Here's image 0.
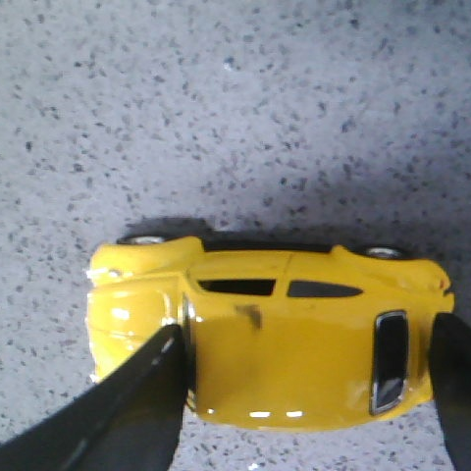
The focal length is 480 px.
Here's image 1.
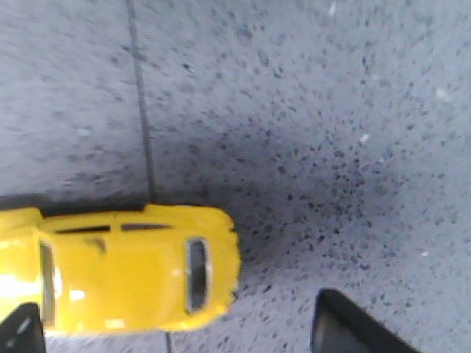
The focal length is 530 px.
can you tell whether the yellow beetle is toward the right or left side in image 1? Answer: Left
